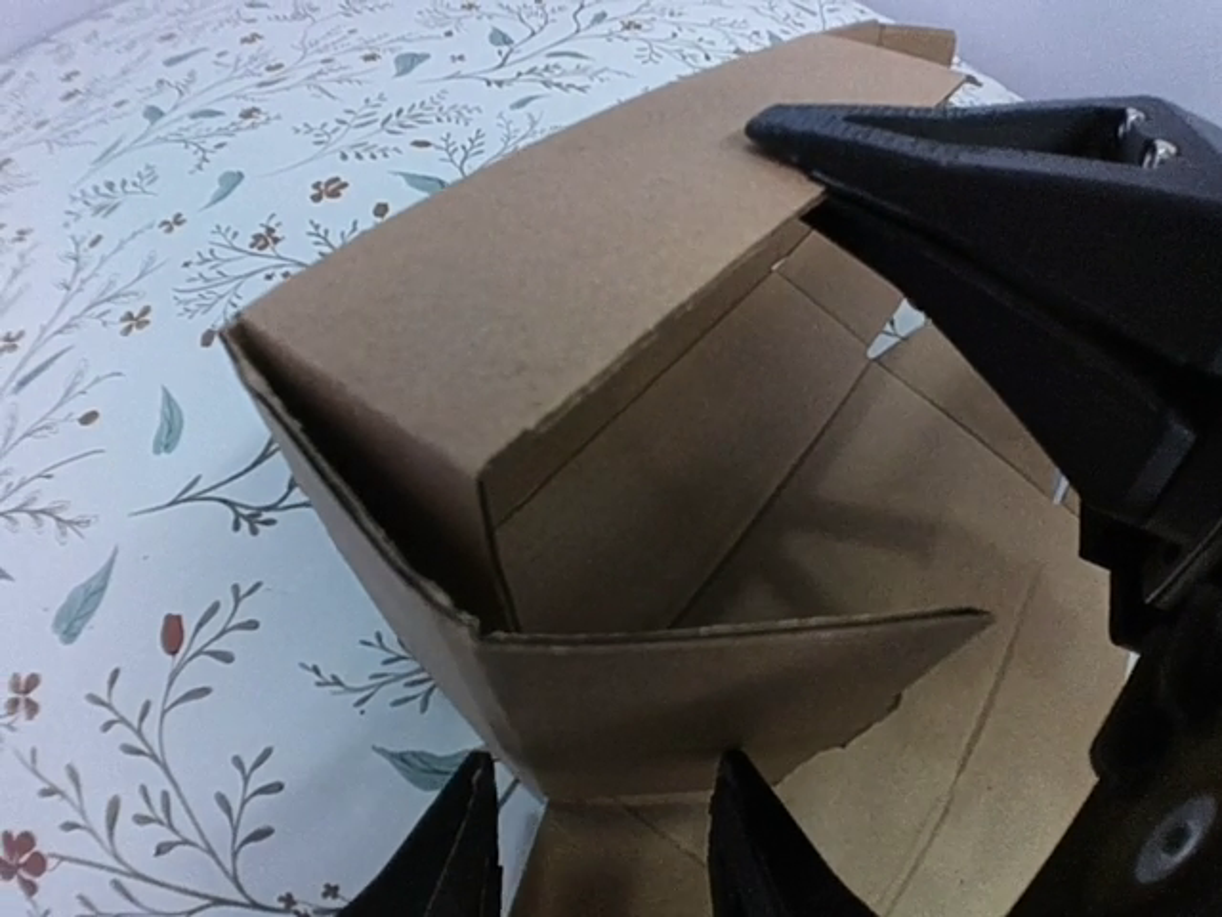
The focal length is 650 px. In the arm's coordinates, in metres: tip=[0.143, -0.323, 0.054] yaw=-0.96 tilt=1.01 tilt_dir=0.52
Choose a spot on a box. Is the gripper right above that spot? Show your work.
Box: at (663, 486)
Where the gripper would land: (577, 795)
Error right in the image: about 0.022 m
Error up in the image: about 0.082 m
Image right, in the arm's axes = (cos(yaw), sin(yaw)) = (cos(-0.96), sin(-0.96)) = (0.574, -0.819)
Image up, in the arm's axes = (-sin(yaw), cos(yaw)) = (0.819, 0.574)
Move = error right * image right + error up * image up = 0.022 * (0.574, -0.819) + 0.082 * (0.819, 0.574) = (0.080, 0.029) m
Target = tip + move = (0.143, -0.323) + (0.080, 0.029) = (0.223, -0.294) m
Length of the move = sqrt(0.080^2 + 0.029^2) = 0.085 m
Lined up (within 0.02 m)? 0.085 >= 0.02, so no
